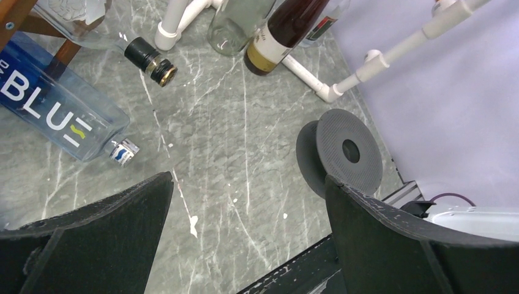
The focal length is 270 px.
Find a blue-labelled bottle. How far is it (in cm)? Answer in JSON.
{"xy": [46, 94], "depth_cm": 27.6}
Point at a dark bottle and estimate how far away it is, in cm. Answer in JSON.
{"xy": [285, 30], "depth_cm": 48.1}
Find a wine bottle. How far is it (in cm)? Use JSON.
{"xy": [92, 21], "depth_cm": 29.4}
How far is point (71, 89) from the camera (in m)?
0.287
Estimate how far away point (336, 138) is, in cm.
55.1
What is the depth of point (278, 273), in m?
0.452
